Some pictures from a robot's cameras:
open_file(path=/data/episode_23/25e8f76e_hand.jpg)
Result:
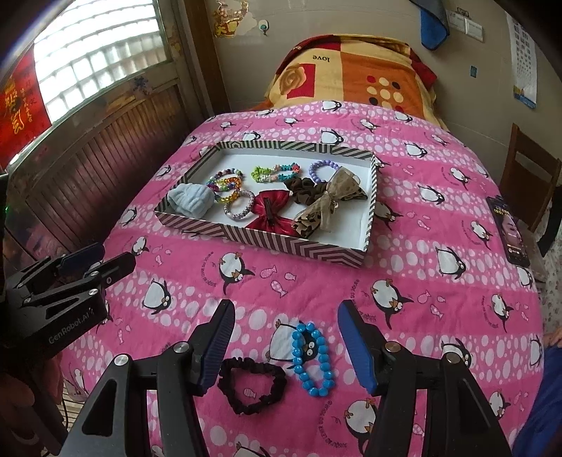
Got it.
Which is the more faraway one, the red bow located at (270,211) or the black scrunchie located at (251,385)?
the red bow

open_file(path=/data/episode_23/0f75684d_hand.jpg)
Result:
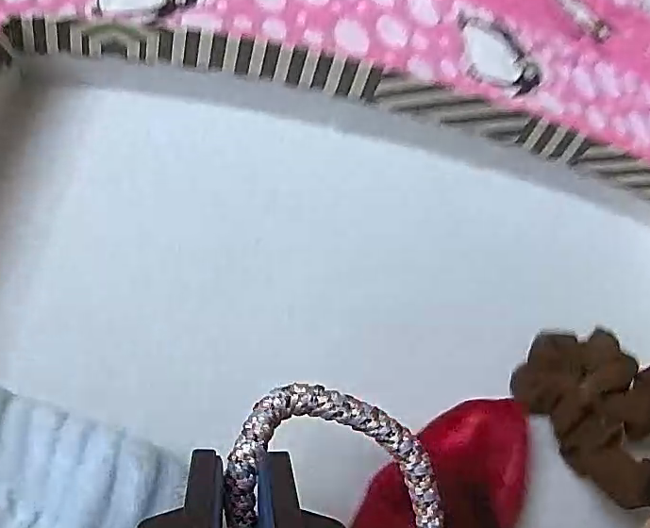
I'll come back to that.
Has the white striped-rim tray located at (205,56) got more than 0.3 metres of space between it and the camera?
no

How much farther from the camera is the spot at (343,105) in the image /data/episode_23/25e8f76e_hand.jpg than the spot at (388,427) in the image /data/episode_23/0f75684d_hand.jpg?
0.316 metres

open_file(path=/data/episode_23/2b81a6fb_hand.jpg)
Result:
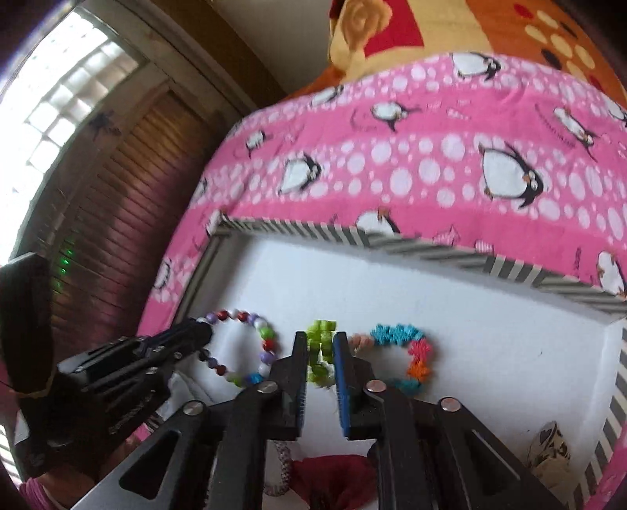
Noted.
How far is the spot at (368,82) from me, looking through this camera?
0.208 metres

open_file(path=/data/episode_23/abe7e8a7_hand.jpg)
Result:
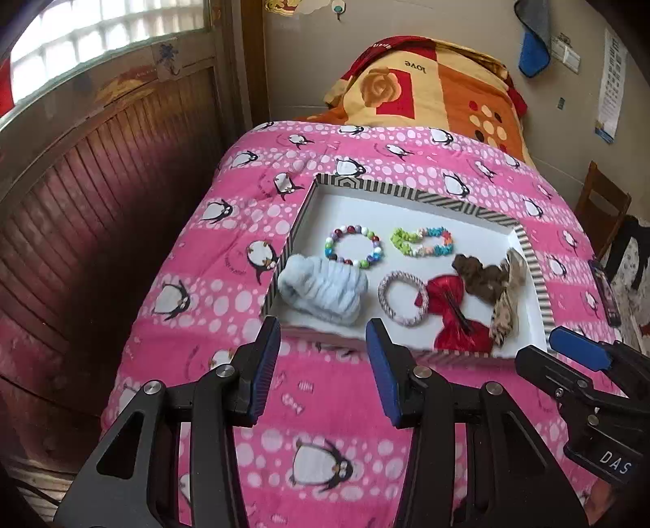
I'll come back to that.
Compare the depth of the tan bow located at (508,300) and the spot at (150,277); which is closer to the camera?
the tan bow located at (508,300)

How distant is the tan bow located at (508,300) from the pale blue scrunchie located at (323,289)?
0.210 metres

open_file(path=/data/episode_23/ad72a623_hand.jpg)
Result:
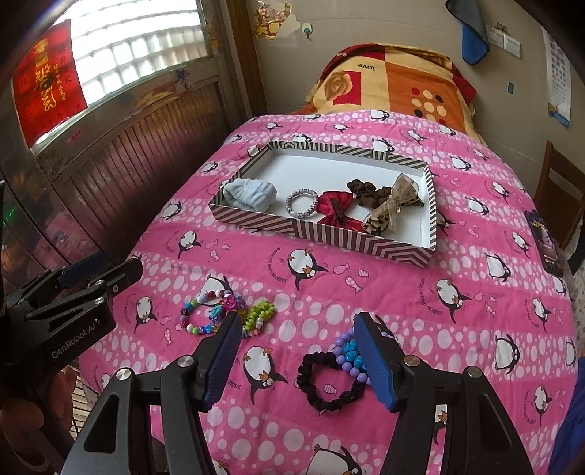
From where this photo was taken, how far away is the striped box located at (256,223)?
0.317 metres

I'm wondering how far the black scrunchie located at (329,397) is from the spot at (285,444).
0.064 metres

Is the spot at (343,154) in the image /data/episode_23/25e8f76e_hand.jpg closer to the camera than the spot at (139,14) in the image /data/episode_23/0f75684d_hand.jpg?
no

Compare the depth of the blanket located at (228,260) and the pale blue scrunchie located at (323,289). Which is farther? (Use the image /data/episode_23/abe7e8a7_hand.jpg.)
the blanket

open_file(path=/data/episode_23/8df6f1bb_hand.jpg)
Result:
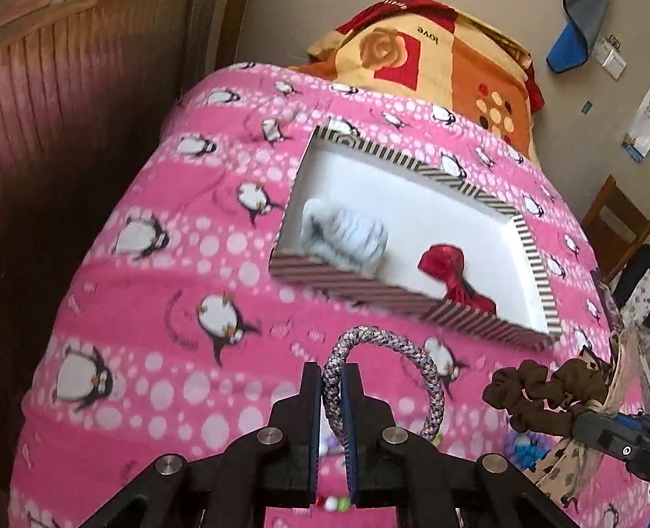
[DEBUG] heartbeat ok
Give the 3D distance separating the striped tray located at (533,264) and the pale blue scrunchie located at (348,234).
0.281 metres

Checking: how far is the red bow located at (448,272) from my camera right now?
0.323 metres

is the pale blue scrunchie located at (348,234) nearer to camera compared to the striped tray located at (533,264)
yes

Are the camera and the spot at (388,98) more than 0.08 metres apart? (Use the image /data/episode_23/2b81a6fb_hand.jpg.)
yes

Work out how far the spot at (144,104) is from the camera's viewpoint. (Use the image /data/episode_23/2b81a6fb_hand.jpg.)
0.292 metres

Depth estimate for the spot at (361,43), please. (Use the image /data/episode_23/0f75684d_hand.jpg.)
0.279 metres

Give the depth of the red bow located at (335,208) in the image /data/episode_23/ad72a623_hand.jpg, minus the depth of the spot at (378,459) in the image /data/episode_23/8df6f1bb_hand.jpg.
0.235 metres

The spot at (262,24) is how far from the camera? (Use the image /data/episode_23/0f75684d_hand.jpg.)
0.267 metres

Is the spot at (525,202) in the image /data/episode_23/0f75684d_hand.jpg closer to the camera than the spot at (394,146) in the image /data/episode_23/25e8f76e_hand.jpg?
yes

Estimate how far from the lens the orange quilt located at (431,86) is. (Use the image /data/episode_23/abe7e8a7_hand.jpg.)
0.452 metres

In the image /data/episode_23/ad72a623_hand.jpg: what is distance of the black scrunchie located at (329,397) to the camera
0.183 metres

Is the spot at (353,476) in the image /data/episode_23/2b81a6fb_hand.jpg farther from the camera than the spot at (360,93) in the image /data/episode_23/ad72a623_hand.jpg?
no

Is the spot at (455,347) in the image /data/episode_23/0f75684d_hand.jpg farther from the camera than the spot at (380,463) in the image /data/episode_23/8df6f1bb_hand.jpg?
yes

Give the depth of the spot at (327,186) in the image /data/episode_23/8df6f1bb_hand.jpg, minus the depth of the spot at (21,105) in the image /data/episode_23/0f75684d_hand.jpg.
0.168 metres

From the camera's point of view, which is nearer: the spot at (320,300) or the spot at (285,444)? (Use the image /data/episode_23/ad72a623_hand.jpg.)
the spot at (285,444)

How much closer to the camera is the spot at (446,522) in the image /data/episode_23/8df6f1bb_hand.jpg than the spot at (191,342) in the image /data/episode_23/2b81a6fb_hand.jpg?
0.101 metres

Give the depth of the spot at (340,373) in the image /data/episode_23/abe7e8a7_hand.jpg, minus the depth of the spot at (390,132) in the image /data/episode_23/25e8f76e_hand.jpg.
-0.196 metres

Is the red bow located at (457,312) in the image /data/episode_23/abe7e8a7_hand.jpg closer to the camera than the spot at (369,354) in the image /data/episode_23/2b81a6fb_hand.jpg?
no

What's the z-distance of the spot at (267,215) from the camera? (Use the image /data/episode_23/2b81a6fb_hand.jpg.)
0.234 metres

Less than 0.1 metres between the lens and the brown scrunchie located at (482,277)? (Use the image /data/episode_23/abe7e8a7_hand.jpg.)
no

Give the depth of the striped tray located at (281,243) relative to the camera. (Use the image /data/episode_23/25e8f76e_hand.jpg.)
0.255 metres

